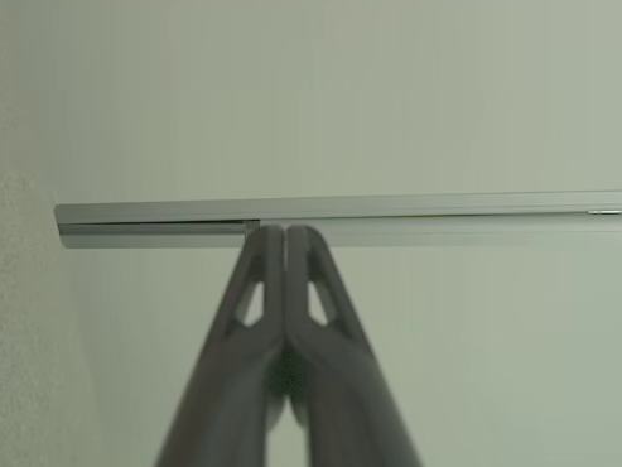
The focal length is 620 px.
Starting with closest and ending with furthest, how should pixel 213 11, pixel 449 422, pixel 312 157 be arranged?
pixel 213 11, pixel 312 157, pixel 449 422

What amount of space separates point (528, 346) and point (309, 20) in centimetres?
49.8

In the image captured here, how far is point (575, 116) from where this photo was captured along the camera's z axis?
683 millimetres

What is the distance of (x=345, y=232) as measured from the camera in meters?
0.738

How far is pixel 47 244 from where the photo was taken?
1.202 feet

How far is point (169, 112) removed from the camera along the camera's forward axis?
0.674m

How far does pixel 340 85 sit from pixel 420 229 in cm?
20.0

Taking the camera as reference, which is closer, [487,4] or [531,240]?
[487,4]

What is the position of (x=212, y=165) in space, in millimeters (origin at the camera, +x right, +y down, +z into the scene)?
(-112, -76, 702)

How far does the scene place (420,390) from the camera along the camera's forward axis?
0.844 m

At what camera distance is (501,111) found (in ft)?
2.227

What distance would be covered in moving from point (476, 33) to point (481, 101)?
7.4 cm

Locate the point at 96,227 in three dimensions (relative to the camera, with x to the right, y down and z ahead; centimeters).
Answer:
(-25.4, -0.5, 72.7)

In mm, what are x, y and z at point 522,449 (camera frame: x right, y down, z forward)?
(299, 307, 890)

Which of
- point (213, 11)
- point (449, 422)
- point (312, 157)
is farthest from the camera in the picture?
point (449, 422)

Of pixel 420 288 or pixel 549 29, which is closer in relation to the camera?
pixel 549 29

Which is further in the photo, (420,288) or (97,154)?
(420,288)

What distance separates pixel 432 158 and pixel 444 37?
0.441 feet

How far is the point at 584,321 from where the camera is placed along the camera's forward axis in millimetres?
799

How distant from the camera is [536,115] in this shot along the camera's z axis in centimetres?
68.2

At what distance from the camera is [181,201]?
72.0 cm

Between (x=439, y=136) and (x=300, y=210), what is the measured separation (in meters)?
0.178

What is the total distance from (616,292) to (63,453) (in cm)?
67.2
